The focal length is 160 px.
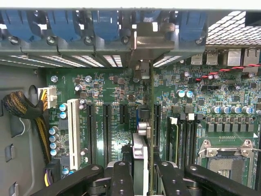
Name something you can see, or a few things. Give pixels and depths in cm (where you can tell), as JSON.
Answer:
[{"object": "motherboard", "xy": [228, 94], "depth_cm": 20.3}, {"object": "blue clips", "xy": [106, 24], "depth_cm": 7.4}, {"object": "empty processor socket", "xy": [226, 156], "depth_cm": 21.0}, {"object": "gpu", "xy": [141, 156]}]

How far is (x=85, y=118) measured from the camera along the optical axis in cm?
20.2

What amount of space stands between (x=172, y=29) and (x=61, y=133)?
17.9 cm

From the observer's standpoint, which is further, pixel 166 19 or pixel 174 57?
pixel 174 57

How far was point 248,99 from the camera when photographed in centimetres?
20.4

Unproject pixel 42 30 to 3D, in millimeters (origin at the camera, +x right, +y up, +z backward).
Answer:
(-46, 37, -84)

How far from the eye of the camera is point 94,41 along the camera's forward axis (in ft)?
0.287

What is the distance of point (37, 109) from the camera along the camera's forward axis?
0.490ft

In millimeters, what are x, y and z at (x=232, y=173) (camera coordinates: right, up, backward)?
(137, -98, -213)

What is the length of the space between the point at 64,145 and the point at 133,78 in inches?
4.80

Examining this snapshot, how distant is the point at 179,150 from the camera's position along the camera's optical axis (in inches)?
8.18

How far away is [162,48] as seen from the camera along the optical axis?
0.288 ft

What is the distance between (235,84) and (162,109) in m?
0.098

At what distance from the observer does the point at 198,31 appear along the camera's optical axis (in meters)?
0.078

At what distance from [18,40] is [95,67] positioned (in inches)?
4.19

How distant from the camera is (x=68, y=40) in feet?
0.270

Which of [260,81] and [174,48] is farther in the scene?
[260,81]

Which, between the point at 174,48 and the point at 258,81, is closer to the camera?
the point at 174,48
